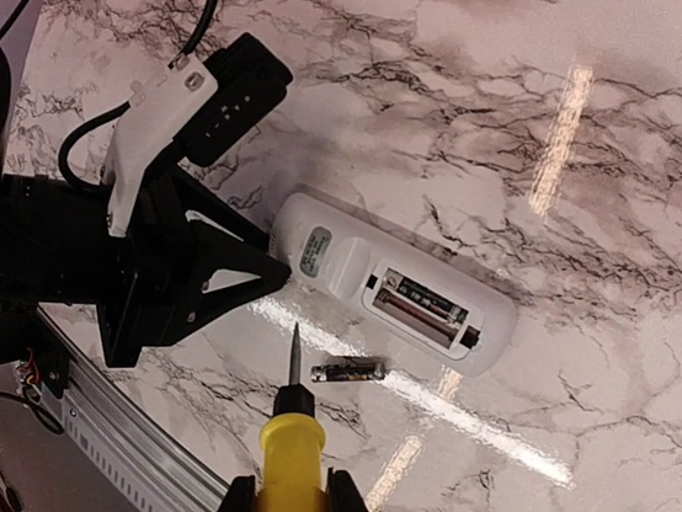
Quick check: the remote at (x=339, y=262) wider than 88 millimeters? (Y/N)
N
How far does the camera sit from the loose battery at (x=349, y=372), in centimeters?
23.5 centimeters
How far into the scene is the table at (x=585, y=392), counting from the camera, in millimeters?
172 millimeters
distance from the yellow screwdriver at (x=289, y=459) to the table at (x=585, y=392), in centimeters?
17.0 centimeters
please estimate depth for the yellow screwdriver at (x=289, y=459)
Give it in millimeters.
99 millimeters
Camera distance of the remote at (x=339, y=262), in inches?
8.5 inches
